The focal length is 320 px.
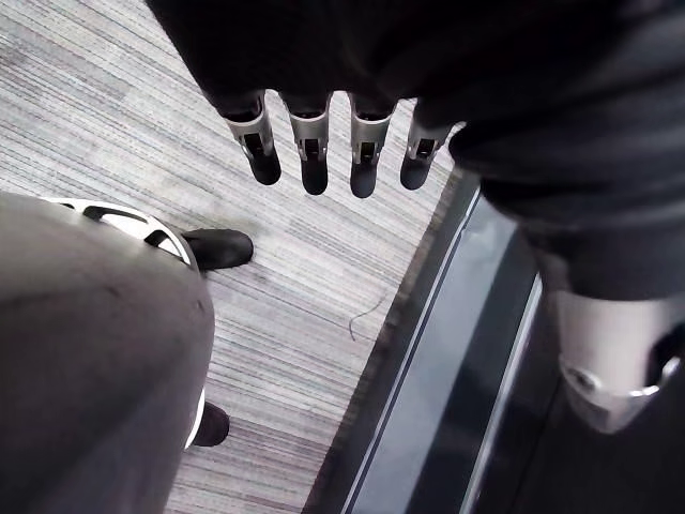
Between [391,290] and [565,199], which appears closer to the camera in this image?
[565,199]

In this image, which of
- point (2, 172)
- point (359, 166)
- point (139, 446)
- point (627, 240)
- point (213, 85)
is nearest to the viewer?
point (627, 240)

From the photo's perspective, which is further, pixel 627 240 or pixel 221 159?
pixel 221 159

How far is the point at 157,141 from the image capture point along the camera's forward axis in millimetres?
532

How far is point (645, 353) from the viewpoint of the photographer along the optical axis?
0.080 m

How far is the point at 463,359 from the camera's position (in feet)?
1.861

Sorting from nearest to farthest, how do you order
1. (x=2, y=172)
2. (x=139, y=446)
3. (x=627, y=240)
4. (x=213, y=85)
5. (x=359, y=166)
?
(x=627, y=240) < (x=213, y=85) < (x=139, y=446) < (x=359, y=166) < (x=2, y=172)

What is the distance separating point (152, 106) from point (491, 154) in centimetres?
62.6

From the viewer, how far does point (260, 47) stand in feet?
0.225

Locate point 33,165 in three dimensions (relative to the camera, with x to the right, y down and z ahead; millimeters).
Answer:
(-475, -149, 481)

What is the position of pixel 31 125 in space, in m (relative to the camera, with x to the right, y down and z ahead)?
(-0.477, -0.207, 0.478)

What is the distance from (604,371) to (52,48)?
74.4 cm

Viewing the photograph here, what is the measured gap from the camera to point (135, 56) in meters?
0.520

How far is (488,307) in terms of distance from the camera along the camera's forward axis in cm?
58.5

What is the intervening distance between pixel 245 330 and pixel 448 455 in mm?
413

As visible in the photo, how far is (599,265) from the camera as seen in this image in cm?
6.9

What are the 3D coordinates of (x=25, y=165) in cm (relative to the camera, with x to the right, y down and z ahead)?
(-48.5, -14.8, 47.8)

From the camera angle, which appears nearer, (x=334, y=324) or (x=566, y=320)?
(x=566, y=320)

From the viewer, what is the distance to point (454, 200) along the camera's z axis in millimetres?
682

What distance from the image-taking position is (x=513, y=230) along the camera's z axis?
1.990 ft

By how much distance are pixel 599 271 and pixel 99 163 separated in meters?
0.646

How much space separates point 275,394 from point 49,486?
1.832 ft

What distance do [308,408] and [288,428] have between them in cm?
5.1
